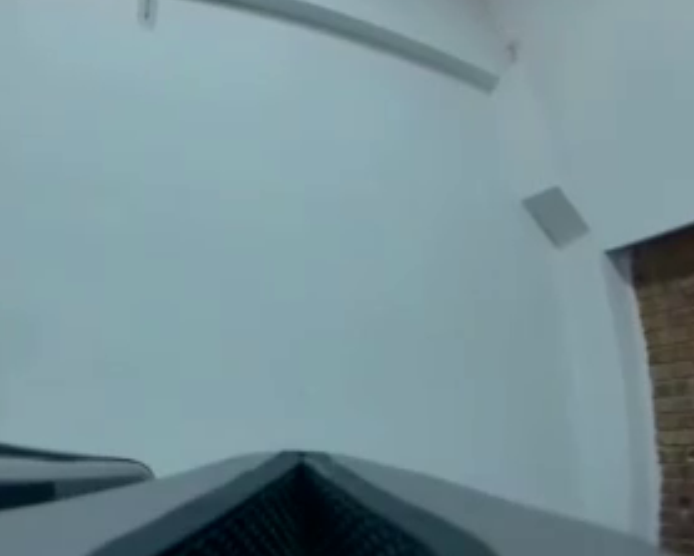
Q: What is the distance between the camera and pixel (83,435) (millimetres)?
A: 510 millimetres
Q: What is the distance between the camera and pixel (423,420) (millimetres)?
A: 841 millimetres
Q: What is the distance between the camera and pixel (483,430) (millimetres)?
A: 925 millimetres
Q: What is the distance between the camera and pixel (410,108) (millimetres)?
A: 1082 millimetres
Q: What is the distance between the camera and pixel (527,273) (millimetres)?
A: 1170 millimetres
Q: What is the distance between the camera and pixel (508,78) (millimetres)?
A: 1291 millimetres
